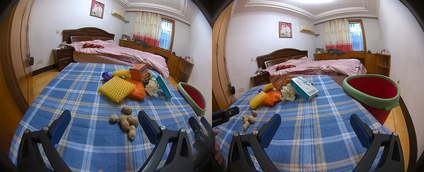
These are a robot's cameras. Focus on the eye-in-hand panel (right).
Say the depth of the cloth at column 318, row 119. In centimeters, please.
17 centimeters

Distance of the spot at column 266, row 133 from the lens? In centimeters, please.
7 centimeters

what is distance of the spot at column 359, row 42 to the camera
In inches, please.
108 inches

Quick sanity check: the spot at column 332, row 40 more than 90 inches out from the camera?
yes

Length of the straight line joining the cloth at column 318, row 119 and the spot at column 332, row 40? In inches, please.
152 inches

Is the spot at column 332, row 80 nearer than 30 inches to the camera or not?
yes

